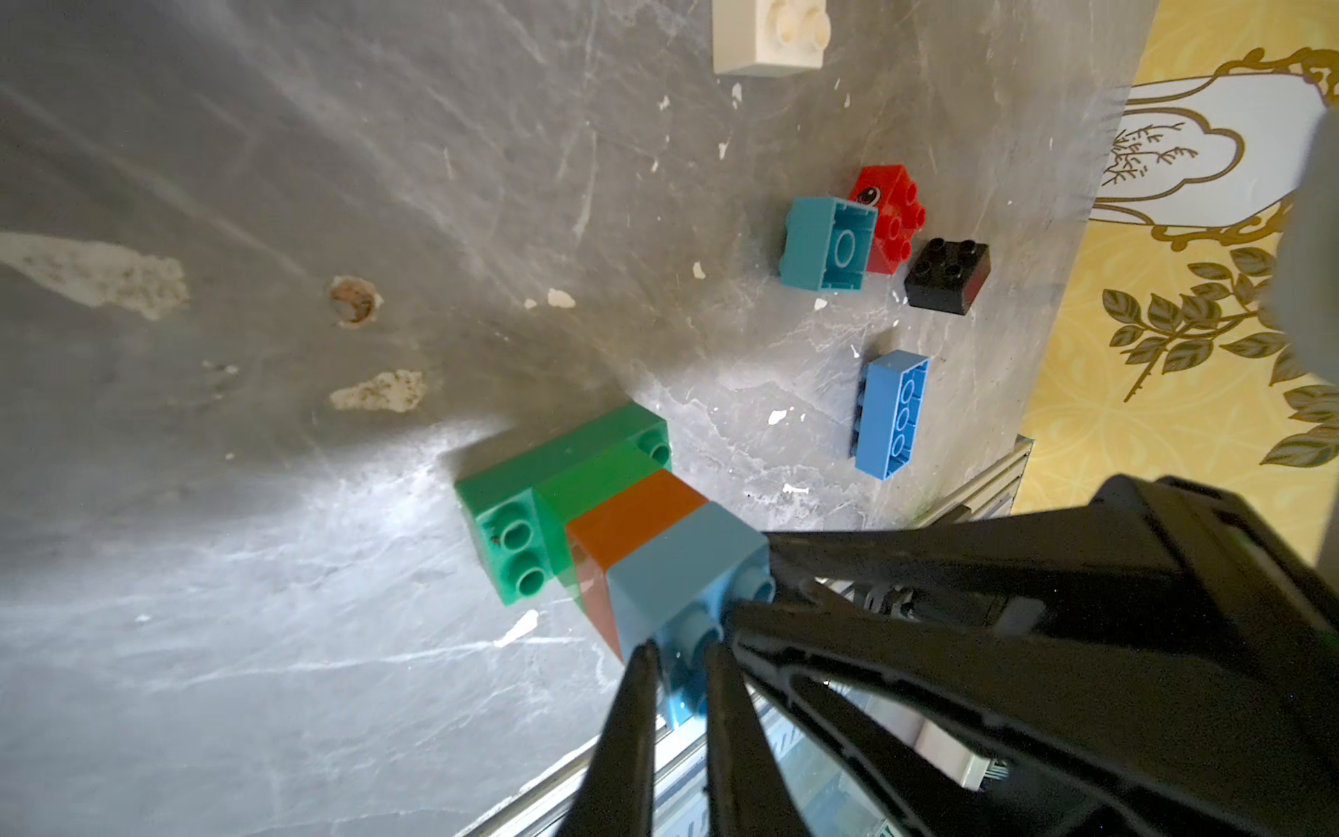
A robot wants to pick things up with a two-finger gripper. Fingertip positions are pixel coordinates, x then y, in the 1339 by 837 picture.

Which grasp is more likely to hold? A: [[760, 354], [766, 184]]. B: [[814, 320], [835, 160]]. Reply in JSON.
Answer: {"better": "B", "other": "slips"}

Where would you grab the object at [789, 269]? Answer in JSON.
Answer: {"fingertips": [[806, 343], [814, 122]]}

